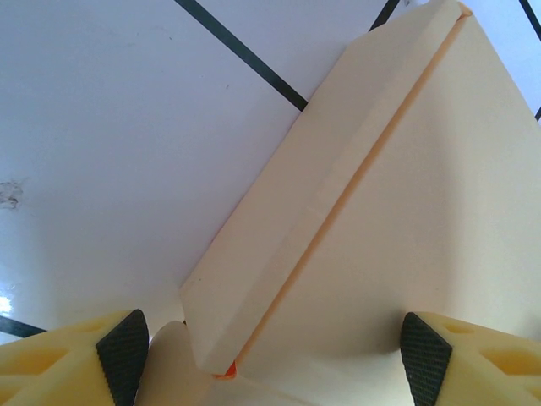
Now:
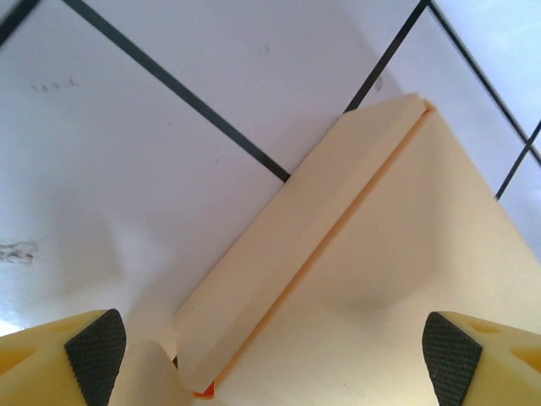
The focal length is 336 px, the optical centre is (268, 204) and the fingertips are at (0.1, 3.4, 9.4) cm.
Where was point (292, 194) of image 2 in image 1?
[311, 124]
